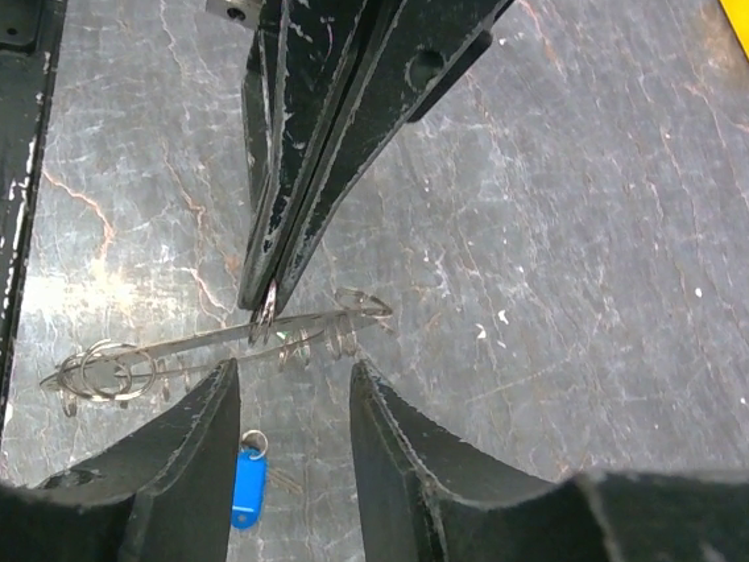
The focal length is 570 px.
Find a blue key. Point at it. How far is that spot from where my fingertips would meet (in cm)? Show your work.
Where the fingertips would meet: at (294, 371), depth ≈ 15.0 cm
Blue key: at (251, 462), depth ≈ 37.0 cm
Ahead = object depth − fingertip depth = 37.0 − 15.0 = 22.0 cm
Right of the fingertips ≈ -3.0 cm
Down from the fingertips ≈ 8.4 cm
Straight-line distance = √(ahead² + right² + down²) = √(22.0² + (-3.0)² + 8.4²) = 23.7 cm
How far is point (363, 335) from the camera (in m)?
0.417
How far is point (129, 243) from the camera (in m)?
0.394
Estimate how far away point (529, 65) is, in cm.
52.7
